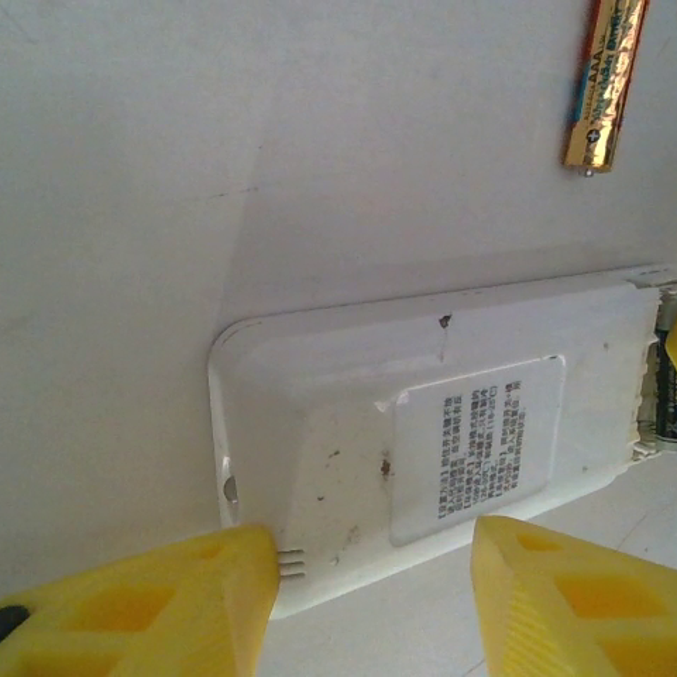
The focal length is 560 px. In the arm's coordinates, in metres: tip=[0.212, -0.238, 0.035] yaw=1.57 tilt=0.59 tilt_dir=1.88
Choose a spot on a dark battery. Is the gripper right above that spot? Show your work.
Dark battery: pixel (674, 419)
Where the gripper would land: (360, 537)
Error right in the picture ≈ 0.086 m
Error up in the picture ≈ 0.002 m
Picture right, in the arm's axes = (cos(yaw), sin(yaw)) = (cos(1.57), sin(1.57)) = (0.001, 1.000)
Picture up, in the arm's axes = (-sin(yaw), cos(yaw)) = (-1.000, 0.001)
Move = error right × picture right + error up × picture up = 0.086 × (0.001, 1.000) + 0.002 × (-1.000, 0.001) = (-0.002, 0.086) m
New position = tip + move = (0.212, -0.238) + (-0.002, 0.086) = (0.210, -0.152) m
Distance to move = √((-0.002)² + 0.086²) = 0.086 m
Lined up (within 0.02 m)? 0.086 ≥ 0.02, so no
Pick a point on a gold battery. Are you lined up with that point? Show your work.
Gold battery: pixel (615, 34)
Where the gripper would land: (360, 537)
Error right in the picture ≈ 0.066 m
Error up in the picture ≈ 0.086 m
Picture right, in the arm's axes = (cos(yaw), sin(yaw)) = (cos(1.57), sin(1.57)) = (0.001, 1.000)
Picture up, in the arm's axes = (-sin(yaw), cos(yaw)) = (-1.000, 0.001)
Move = error right × picture right + error up × picture up = 0.066 × (0.001, 1.000) + 0.086 × (-1.000, 0.001) = (-0.086, 0.066) m
New position = tip + move = (0.212, -0.238) + (-0.086, 0.066) = (0.126, -0.172) m
Distance to move = √((-0.086)² + 0.066²) = 0.108 m
Lined up (within 0.02 m)? 0.108 ≥ 0.02, so no
